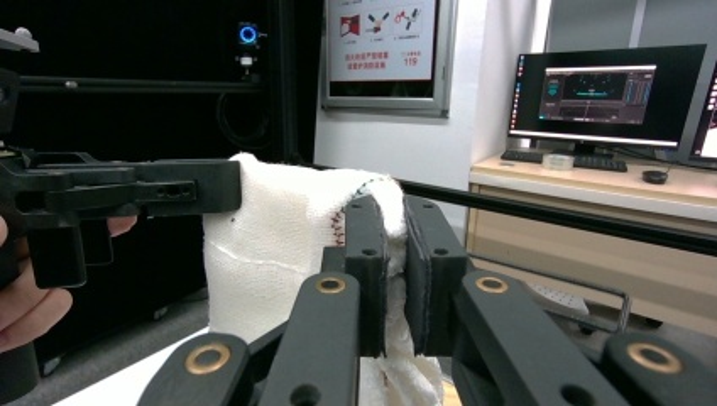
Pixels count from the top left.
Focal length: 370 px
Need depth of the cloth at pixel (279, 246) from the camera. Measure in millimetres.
Approximately 170 mm

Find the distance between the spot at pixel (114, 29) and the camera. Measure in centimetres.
Approximately 113.3 cm

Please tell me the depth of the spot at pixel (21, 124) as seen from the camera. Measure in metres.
Approximately 1.020 m

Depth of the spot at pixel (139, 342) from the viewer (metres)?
Approximately 1.552 m

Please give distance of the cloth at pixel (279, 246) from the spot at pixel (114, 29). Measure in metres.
Approximately 1.326 m

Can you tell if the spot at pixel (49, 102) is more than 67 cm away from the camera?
Yes

